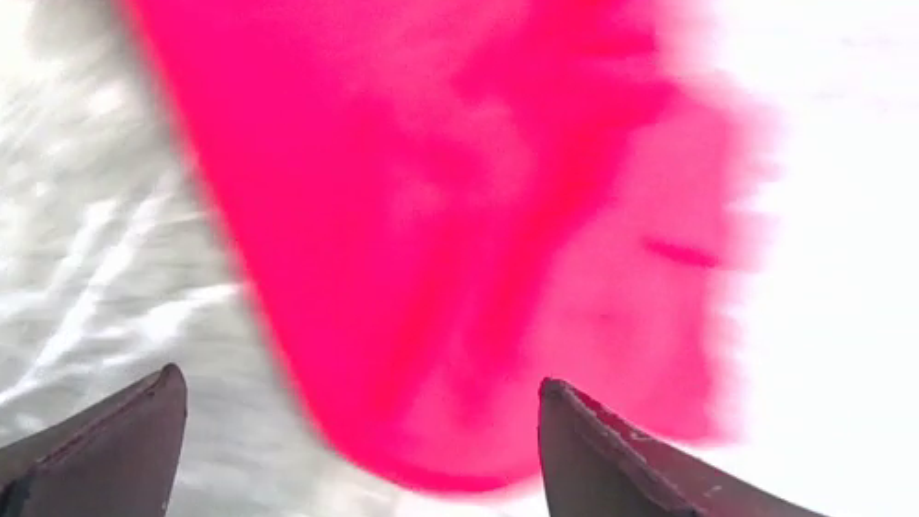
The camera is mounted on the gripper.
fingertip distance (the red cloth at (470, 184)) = 197 millimetres
